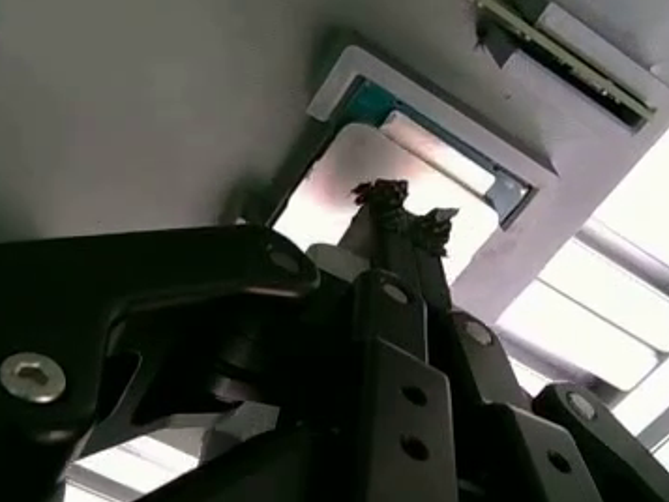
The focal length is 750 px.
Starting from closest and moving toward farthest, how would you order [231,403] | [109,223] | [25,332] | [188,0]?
[25,332] → [231,403] → [188,0] → [109,223]

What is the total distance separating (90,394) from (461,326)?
7.1 cm

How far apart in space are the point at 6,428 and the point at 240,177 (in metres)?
0.12

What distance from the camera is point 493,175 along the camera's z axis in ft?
0.55

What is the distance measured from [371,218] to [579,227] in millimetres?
59

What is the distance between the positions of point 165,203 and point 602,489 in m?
0.12

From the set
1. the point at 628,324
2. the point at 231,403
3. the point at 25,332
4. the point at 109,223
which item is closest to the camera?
the point at 25,332

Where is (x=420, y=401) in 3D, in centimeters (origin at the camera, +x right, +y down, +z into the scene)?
(1.1, 1.9, 9.3)

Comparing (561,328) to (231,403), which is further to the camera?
(561,328)

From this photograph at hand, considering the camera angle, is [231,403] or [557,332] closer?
[231,403]

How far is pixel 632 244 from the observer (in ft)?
0.65

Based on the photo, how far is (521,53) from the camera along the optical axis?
0.14 metres

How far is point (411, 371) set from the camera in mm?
97

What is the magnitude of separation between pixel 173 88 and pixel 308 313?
0.08m

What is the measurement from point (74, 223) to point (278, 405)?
0.10 m

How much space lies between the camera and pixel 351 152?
16.5 centimetres

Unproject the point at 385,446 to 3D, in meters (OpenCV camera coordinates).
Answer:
(0.005, 0.021, 0.080)

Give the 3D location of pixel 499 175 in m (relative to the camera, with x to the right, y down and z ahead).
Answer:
(0.037, -0.017, 0.170)

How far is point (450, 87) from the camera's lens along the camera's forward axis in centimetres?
17.1

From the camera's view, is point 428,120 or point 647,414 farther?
point 647,414

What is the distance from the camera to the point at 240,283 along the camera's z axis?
10.5 centimetres

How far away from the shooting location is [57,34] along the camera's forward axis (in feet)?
0.55

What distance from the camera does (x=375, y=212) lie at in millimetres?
163
